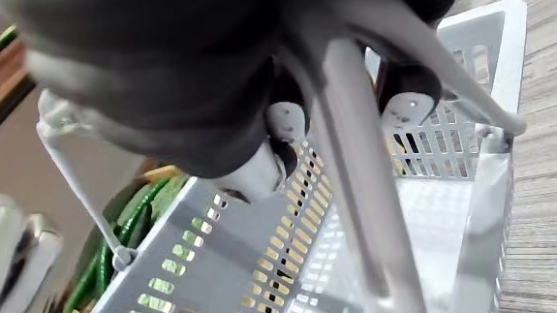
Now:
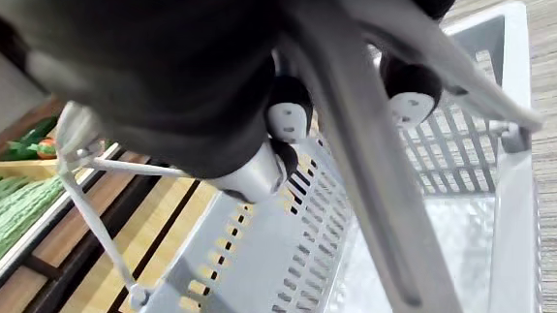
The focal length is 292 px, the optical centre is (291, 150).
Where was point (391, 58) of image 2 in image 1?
on the gripper
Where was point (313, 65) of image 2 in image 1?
on the gripper
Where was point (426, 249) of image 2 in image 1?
moved
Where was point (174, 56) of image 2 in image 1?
on the gripper
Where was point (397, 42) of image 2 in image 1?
on the gripper
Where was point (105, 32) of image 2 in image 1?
on the gripper
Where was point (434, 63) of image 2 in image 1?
on the gripper
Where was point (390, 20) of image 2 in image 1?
on the gripper
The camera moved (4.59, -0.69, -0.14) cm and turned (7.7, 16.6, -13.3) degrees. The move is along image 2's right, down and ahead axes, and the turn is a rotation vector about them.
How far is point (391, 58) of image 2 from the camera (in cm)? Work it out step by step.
Match in image 1: it moves with the camera, so can't triangulate
Depth by eye ≈ 8.4 cm
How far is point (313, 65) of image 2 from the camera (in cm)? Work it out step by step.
Match in image 1: it moves with the camera, so can't triangulate
Depth by eye ≈ 6.0 cm
